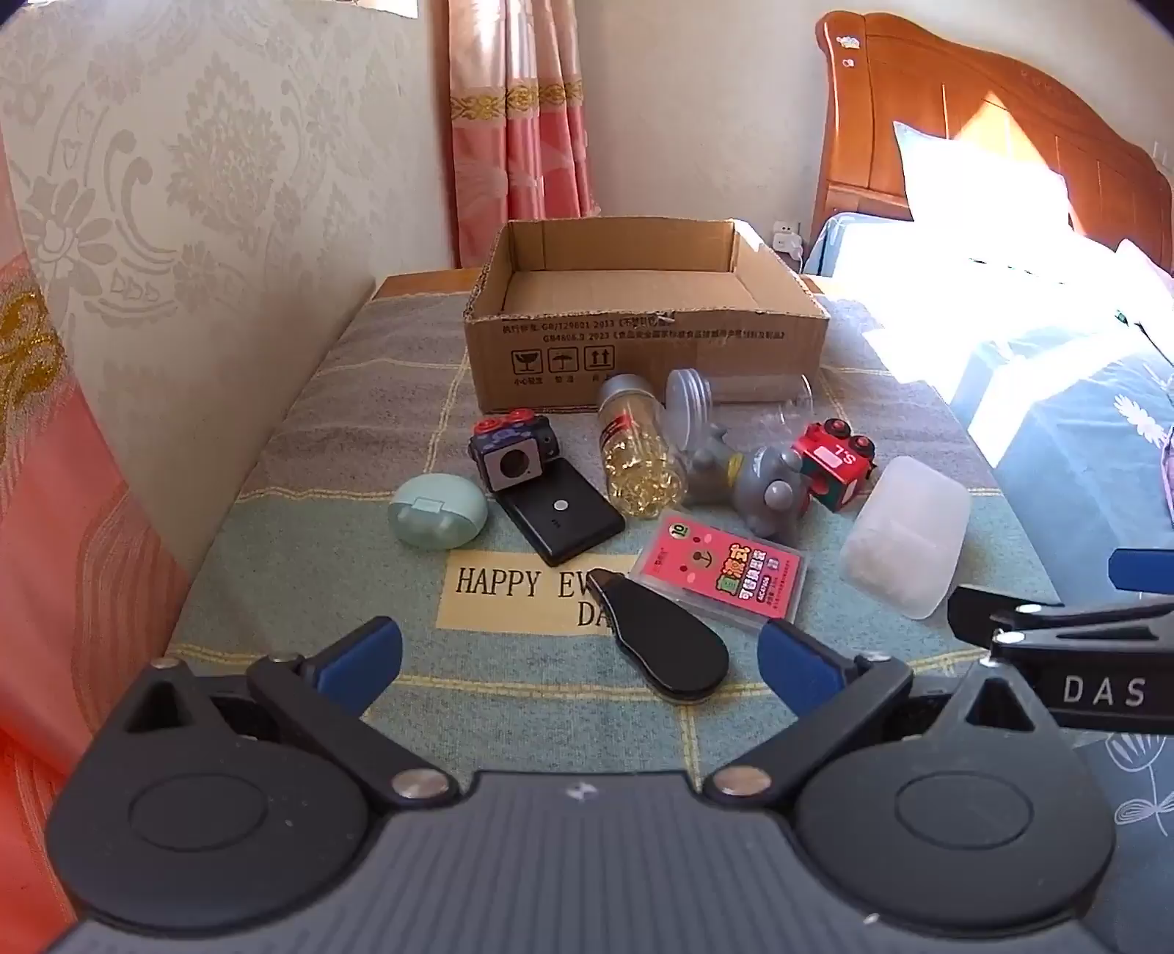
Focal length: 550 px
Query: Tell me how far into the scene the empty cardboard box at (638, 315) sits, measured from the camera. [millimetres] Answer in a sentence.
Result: The depth of the empty cardboard box at (638, 315) is 339 mm.
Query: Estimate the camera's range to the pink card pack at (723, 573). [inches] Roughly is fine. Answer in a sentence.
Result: The pink card pack at (723, 573) has a depth from the camera of 11 in.
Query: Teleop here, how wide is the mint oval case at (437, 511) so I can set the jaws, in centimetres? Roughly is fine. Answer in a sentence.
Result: To grasp the mint oval case at (437, 511), the gripper must open about 6 cm.
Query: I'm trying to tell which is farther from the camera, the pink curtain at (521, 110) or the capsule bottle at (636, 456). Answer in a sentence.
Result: Of the pink curtain at (521, 110) and the capsule bottle at (636, 456), the one sitting further away is the pink curtain.
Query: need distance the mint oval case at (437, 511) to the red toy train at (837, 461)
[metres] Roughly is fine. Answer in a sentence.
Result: Measured in 3D, the distance from the mint oval case at (437, 511) to the red toy train at (837, 461) is 0.24 m.
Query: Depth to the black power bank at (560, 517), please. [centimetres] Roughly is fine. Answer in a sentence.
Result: The black power bank at (560, 517) is at a depth of 31 cm.
